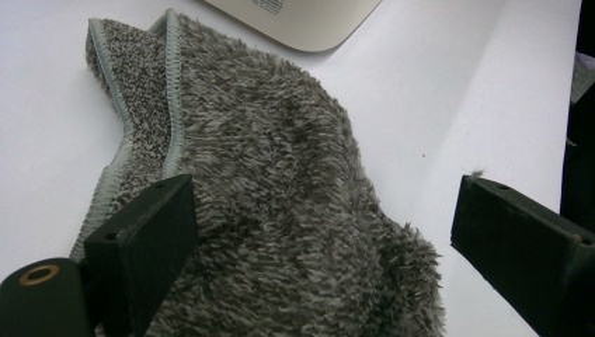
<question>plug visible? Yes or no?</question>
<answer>no</answer>
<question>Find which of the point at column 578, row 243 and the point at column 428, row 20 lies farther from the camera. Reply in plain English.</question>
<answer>Ranking the point at column 578, row 243 and the point at column 428, row 20 by depth, the farther comes out as the point at column 428, row 20.</answer>
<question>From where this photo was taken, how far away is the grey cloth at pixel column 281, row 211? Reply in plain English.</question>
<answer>The distance from the camera to the grey cloth at pixel column 281, row 211 is 4.8 inches.</answer>
